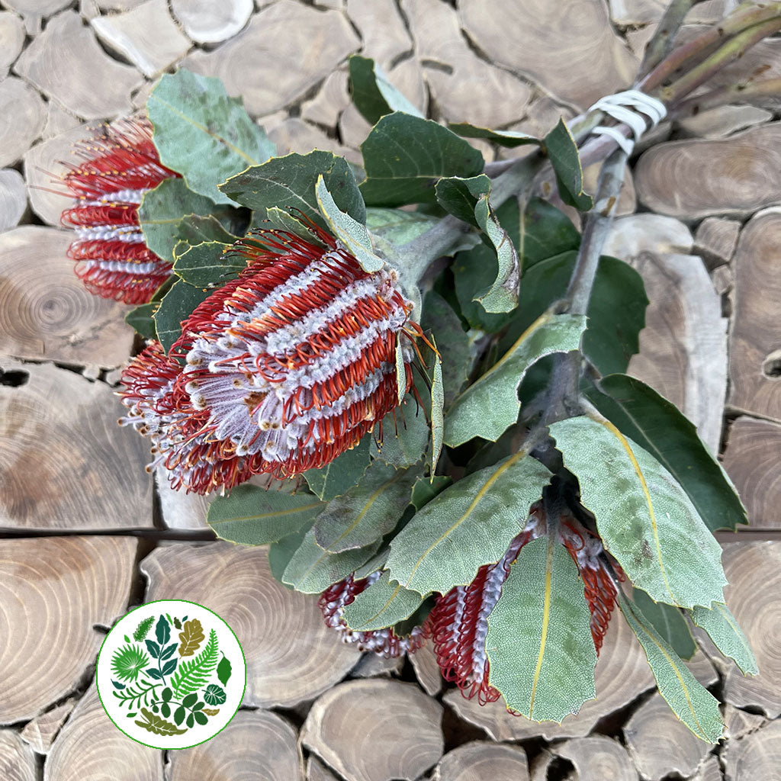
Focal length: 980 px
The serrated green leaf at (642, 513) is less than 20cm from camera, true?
no
